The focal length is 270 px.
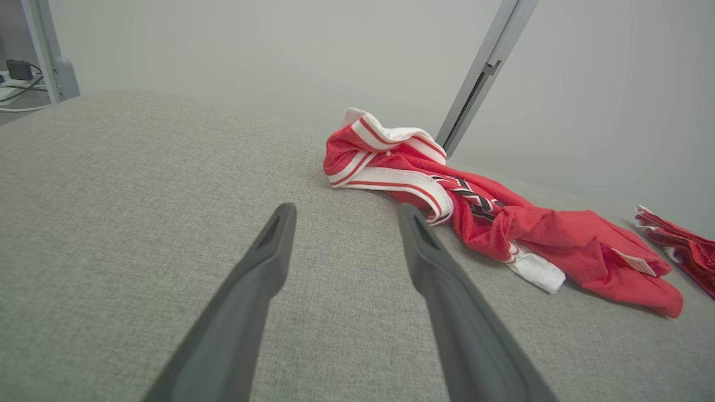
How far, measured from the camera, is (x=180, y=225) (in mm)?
197

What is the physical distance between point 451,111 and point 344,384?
0.68 m

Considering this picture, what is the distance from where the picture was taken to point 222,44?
627mm

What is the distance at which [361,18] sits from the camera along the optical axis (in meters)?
0.58

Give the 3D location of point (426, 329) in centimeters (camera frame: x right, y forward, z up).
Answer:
(4.7, 18.5, -9.5)

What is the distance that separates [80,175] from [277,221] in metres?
0.23

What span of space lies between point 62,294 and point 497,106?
0.79m

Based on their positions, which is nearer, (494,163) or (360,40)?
(360,40)

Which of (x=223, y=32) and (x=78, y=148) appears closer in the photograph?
(x=78, y=148)

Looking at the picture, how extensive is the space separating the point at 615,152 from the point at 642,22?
0.33 m

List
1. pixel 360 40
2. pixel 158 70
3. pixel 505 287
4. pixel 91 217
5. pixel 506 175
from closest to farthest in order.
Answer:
pixel 91 217
pixel 505 287
pixel 360 40
pixel 158 70
pixel 506 175

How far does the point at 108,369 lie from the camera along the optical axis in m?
0.12

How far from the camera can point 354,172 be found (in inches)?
10.72

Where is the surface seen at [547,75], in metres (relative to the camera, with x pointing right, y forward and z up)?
(0.443, 0.627, 0.271)

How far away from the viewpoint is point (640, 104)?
0.65 meters

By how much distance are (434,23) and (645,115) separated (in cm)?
59.5

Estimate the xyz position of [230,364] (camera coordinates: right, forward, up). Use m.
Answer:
(-0.027, 0.056, -0.037)

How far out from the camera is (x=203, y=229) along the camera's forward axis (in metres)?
0.20

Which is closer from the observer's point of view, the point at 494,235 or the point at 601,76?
the point at 494,235

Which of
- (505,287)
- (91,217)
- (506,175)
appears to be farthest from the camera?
(506,175)

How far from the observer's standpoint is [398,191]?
27.4 centimetres

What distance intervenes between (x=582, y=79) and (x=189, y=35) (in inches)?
36.41

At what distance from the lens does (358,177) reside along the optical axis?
28.4 centimetres
